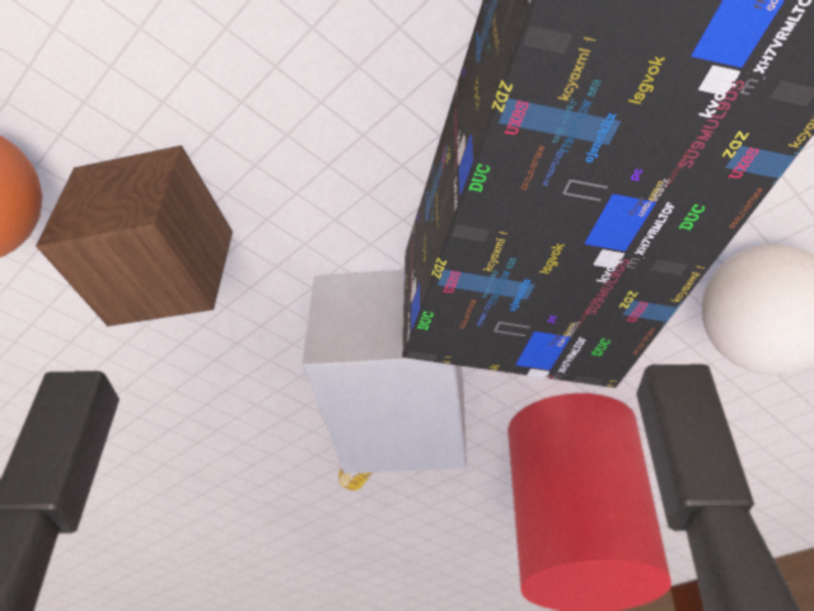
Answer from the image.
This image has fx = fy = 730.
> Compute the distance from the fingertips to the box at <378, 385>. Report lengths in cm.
12cm.
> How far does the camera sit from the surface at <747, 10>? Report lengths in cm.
14cm.
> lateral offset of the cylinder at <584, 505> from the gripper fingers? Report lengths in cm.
Right 7cm.
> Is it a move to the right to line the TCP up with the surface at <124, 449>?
No.
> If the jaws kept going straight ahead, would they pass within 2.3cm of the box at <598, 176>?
No.
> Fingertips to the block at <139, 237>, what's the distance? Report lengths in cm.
10cm.
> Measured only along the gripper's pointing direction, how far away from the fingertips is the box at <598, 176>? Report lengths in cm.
6cm.
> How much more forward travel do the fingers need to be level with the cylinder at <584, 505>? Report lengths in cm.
6cm.
